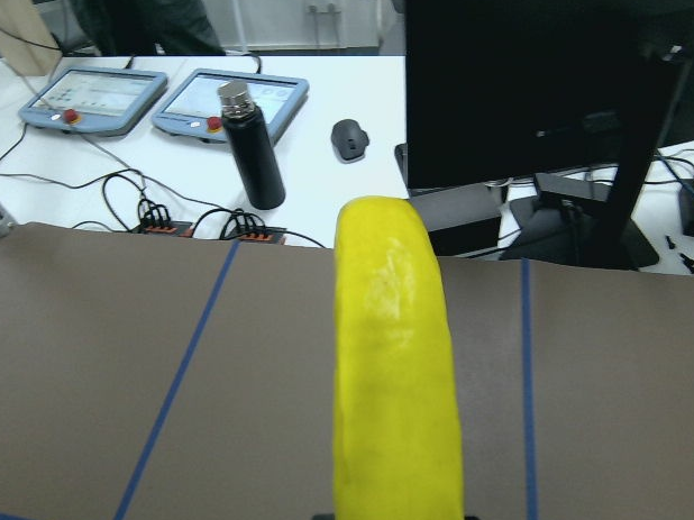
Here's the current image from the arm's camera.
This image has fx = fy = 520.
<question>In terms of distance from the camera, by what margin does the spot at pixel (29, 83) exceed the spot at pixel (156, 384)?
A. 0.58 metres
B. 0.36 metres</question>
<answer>A</answer>
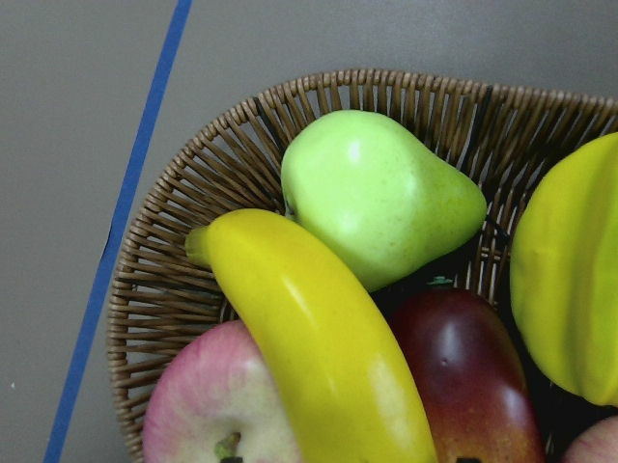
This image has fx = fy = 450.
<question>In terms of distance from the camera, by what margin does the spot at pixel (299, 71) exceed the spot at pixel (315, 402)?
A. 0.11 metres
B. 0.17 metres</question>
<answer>A</answer>
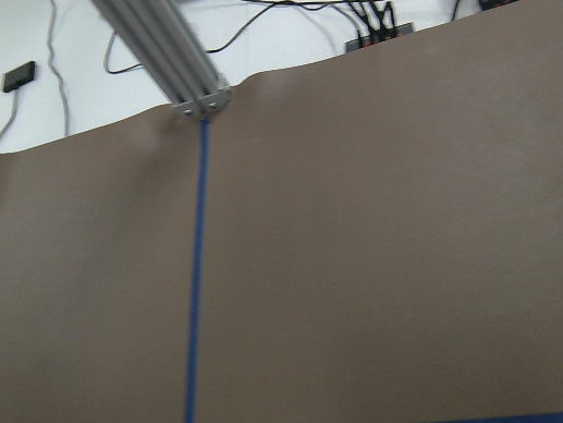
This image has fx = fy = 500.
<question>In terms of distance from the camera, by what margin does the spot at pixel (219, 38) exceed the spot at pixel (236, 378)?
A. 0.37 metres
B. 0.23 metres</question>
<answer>A</answer>
